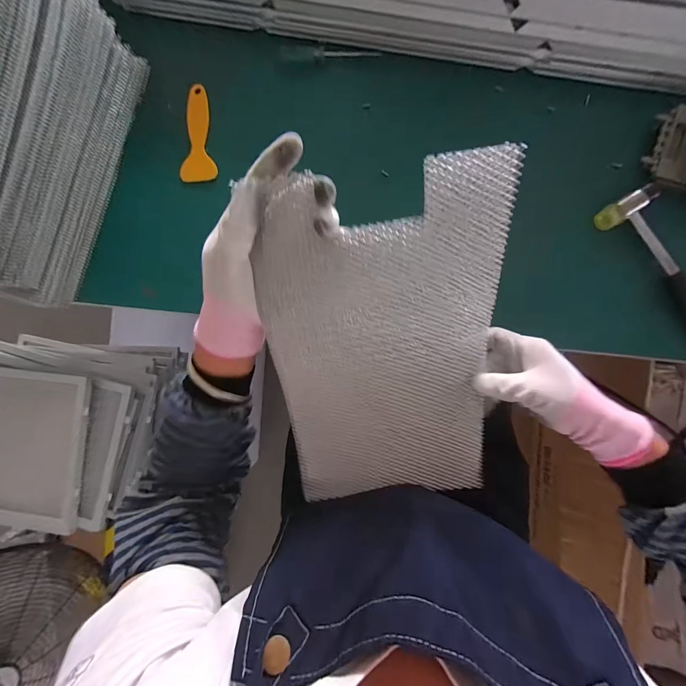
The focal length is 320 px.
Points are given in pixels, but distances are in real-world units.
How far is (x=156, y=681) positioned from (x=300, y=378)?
210mm

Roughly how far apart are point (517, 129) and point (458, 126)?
7.5 cm

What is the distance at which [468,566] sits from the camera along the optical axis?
0.205 meters

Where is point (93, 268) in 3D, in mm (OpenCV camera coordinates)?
(-340, -102, 431)

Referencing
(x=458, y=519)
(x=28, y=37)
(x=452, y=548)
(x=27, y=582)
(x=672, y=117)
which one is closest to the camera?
(x=452, y=548)

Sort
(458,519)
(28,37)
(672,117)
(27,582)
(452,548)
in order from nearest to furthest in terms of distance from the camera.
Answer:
(452,548), (458,519), (28,37), (672,117), (27,582)

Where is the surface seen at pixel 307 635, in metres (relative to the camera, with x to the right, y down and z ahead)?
(-0.020, 0.167, 0.181)

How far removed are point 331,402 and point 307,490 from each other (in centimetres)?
11.5

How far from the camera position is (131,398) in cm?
47.2

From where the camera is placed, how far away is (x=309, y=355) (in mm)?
296

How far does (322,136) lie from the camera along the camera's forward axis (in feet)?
1.421

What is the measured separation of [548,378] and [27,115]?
576 millimetres

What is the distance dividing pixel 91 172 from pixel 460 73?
19.22 inches

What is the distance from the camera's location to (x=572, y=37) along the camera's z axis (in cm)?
38.4

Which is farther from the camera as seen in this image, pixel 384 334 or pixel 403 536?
pixel 384 334

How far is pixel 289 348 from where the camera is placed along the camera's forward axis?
0.289 metres

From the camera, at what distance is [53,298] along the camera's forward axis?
1.307 ft

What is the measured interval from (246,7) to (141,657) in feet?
2.107

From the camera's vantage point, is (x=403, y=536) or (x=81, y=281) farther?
(x=81, y=281)

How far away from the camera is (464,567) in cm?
20.4

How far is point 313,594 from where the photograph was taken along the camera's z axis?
198 millimetres

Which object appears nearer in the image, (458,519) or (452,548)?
(452,548)

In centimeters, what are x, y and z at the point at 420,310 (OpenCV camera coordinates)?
(6.7, -2.8, 27.3)
